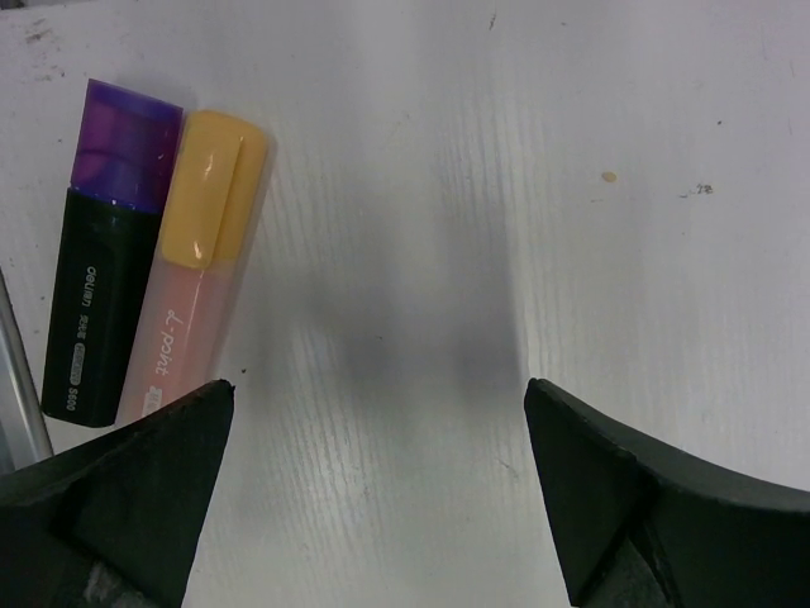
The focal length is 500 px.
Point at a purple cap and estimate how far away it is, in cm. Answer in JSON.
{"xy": [128, 142], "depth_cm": 13.9}
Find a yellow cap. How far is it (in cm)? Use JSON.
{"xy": [218, 189], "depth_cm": 14.0}
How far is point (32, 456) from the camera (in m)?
0.17
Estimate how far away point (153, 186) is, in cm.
14.4
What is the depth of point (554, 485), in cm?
12.2
